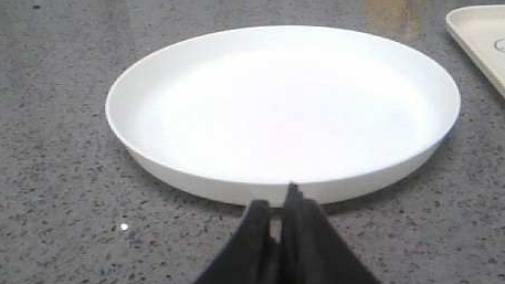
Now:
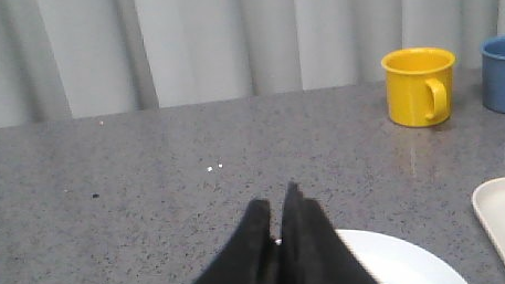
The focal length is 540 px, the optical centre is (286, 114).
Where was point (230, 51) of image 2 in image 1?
out of view
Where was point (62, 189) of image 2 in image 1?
[0, 2]
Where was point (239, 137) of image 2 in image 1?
out of view
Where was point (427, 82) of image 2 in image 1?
out of view
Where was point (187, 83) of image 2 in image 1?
out of view
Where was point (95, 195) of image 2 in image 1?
[37, 7]
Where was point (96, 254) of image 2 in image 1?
[31, 45]
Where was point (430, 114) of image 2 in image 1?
out of view
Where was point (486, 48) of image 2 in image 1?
out of view
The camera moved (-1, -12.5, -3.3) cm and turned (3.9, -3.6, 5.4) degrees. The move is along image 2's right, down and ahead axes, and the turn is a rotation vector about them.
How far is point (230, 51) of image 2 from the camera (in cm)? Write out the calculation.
Same point in image 1: out of view, so can't triangulate
Depth ≈ 71.7 cm
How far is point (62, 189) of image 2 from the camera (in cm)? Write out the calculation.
Same point in image 1: (0, 2)
Lens distortion: small
Without the rotation = (0, 2) rotated by (-3.9, 3.6, -5.4) degrees = (38, 67)
Parallax in y = 67 - 189 = -122 px
Pixels from centre = 67 - 114 = -47 px
Depth = (focal length * move down - pixels from centre * move ahead) / parallax = (540 * (-12.5) - (-47) * (-3.3)) / (-122) = (-6750 - 155.1) / (-122) = -6905.1 / (-122) = 56.6 cm
